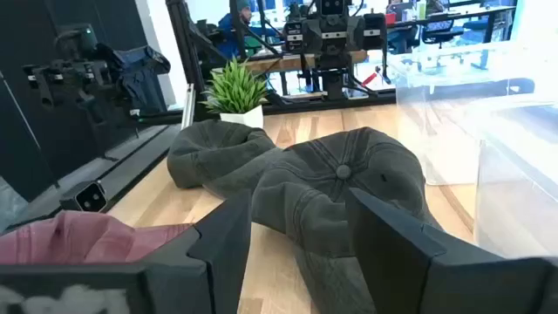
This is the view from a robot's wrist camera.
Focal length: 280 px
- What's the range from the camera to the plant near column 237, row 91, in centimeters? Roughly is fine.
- Maybe 56 centimeters.
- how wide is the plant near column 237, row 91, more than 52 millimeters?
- Yep.
